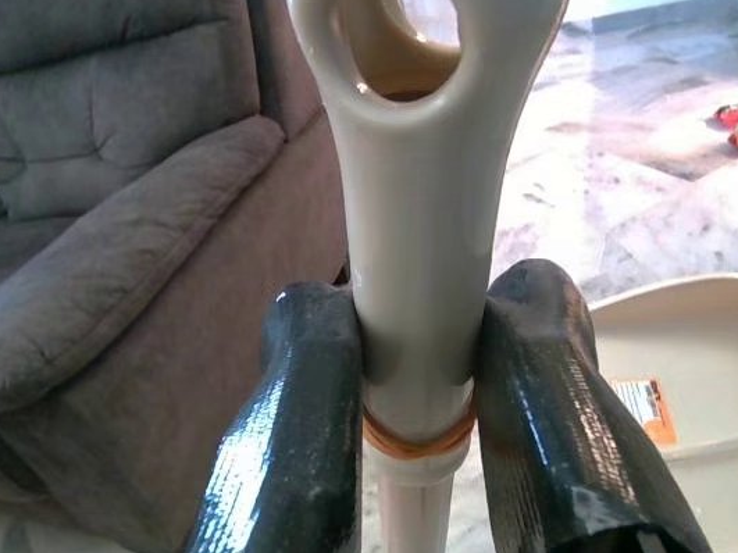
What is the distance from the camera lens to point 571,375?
2.65 inches

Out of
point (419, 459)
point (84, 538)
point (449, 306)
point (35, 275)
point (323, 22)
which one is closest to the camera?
point (323, 22)

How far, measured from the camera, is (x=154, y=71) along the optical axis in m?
1.00

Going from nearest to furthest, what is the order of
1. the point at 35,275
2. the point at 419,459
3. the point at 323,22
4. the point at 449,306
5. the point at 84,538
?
the point at 323,22 → the point at 449,306 → the point at 419,459 → the point at 35,275 → the point at 84,538

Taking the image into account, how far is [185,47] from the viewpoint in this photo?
0.98 m

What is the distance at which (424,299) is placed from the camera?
80 millimetres

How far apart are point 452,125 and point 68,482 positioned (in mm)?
924

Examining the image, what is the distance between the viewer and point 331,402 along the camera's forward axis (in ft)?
0.22

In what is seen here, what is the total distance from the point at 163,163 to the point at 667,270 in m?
1.05

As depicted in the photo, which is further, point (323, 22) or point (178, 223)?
point (178, 223)

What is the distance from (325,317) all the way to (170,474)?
2.780ft

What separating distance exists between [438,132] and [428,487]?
79mm

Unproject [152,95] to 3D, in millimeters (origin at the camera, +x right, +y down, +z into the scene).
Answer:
(-387, -324, 1013)

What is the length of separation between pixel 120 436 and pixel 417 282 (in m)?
0.80

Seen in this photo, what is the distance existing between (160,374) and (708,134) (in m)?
1.60

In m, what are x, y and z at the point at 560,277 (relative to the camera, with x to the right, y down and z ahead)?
(0.032, 0.000, 0.094)

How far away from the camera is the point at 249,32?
3.399ft

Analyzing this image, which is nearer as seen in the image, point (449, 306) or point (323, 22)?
point (323, 22)

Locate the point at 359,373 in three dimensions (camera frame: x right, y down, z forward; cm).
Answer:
(-0.1, 1.3, 7.6)

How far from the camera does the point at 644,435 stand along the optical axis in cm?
6.4

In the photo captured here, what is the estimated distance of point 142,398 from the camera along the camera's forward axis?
78.2 cm

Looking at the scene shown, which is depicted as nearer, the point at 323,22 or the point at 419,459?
the point at 323,22

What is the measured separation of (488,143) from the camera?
66mm
